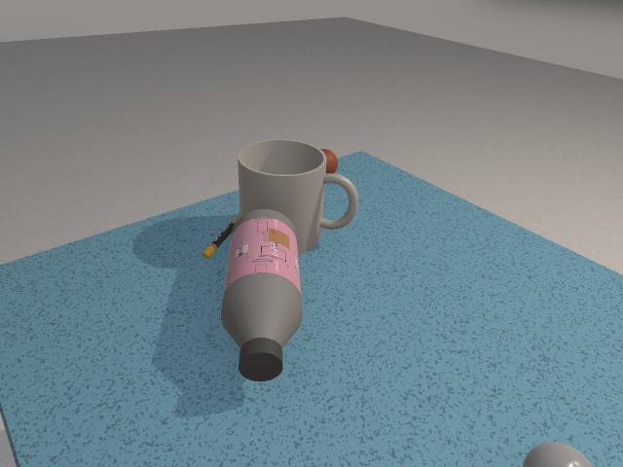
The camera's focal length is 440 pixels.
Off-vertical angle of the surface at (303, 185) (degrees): 0
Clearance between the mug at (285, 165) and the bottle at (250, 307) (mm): 9
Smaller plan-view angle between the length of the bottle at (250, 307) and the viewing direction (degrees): 6
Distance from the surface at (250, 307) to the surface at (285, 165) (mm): 218
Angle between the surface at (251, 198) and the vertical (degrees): 0
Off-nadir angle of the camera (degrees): 56
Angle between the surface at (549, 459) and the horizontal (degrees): 35
